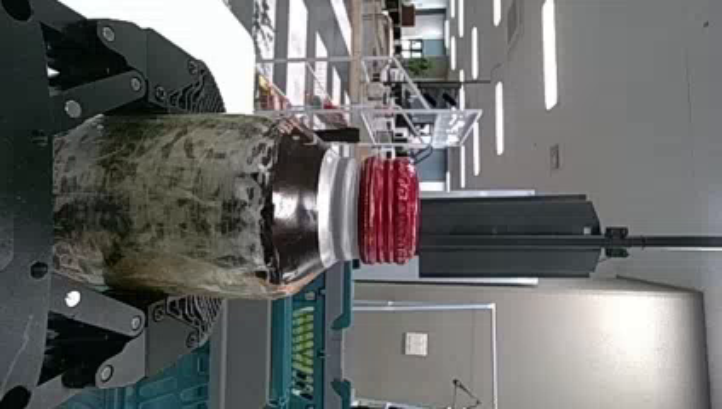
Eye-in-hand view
Ranking the spot at (550, 241) and the spot at (578, 147) by depth, the farther comes out as the spot at (578, 147).
From the lens, the spot at (433, 75) is about 7.58 metres away.
The distance between the lens and the spot at (496, 339) is 2.15 metres.
The offset in depth of the spot at (554, 45) relative to the spot at (518, 382) is 2.15 metres.
Between the spot at (496, 339) and the spot at (433, 75), the distance is 6.46 metres.
Taking depth into account, the spot at (578, 147) and the spot at (518, 382) are 2.42 metres apart.
The depth of the spot at (544, 338) is 2.11 metres.
The distance of the spot at (544, 338) from the spot at (554, 45) is about 3.59 metres.
